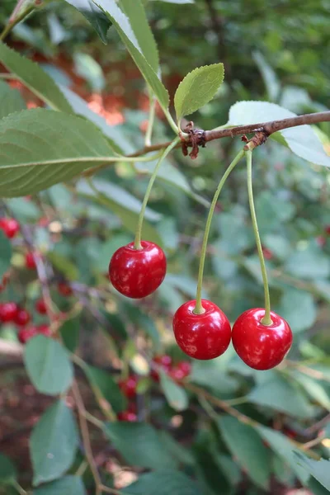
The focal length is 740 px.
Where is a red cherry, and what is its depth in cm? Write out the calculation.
Position in the image: (201, 330)
Edge pixels: (177, 309), (224, 351)
Span in pixels = √((224 − 177)² + (351 − 309)²) = 63 px
Physical span ≈ 1.8 cm
Depth = focal length × physical span ÷ span in pixels = 740 × 1.8 ÷ 63 = 21.1 cm
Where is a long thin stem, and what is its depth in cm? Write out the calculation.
Position in the image: (257, 239)
Edge pixels: (246, 152), (269, 323)
Span in pixels = √((269 − 246)² + (323 − 152)²) = 173 px
Physical span ≈ 5.0 cm
Depth = focal length × physical span ÷ span in pixels = 740 × 5.0 ÷ 173 = 21.4 cm
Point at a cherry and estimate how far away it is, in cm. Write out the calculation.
Position in the image: (261, 339)
Edge pixels: (238, 317), (282, 359)
Span in pixels = √((282 − 238)² + (359 − 317)²) = 61 px
Physical span ≈ 1.7 cm
Depth = focal length × physical span ÷ span in pixels = 740 × 1.7 ÷ 61 = 20.6 cm
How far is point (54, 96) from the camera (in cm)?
25.6
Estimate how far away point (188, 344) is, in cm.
21.2
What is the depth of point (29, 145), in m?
0.21
